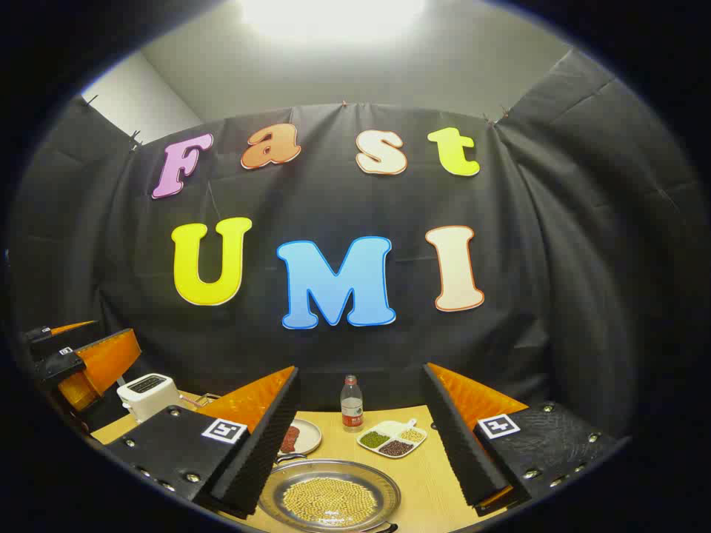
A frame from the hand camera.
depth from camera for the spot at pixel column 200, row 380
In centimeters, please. Roughly 62.2 centimeters.
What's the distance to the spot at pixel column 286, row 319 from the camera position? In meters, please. Roughly 0.688 meters.
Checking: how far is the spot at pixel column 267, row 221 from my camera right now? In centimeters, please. Roughly 71.9 centimeters.
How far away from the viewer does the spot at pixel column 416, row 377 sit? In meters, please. Roughly 0.672 meters.
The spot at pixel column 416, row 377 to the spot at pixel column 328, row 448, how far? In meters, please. Roughly 0.378 meters.
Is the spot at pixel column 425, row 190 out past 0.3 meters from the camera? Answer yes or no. Yes.
